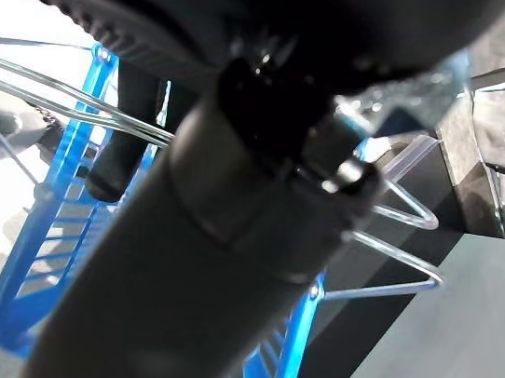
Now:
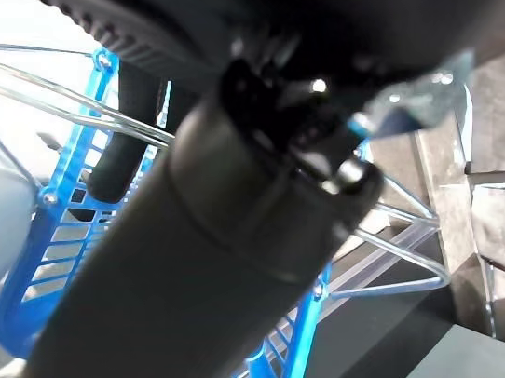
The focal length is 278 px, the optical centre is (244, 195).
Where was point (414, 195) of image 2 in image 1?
hidden
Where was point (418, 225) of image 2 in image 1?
[420, 140]
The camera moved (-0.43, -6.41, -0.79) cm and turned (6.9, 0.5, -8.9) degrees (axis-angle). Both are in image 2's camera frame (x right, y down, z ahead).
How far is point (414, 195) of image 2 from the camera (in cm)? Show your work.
In image 1: hidden, so can't triangulate
Depth by eye: about 73.4 cm
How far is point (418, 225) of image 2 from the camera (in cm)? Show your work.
In image 1: (420, 140)
Lens distortion: small
With the camera's turn undone = (420, 140) rotated by (-6.9, -0.5, 8.9) degrees = (419, 201)
Shift in y = 201 - 225 = -24 px
Pixels from centre = 201 - 195 = 6 px
Depth = (focal length * move down - pixels from centre * move ahead) / shift = (278 * (-6.41) - 6 * (-0.79)) / (-24) = (-1781.98 - (-4.74)) / (-24) = -1777.24 / (-24) = 74.1 cm
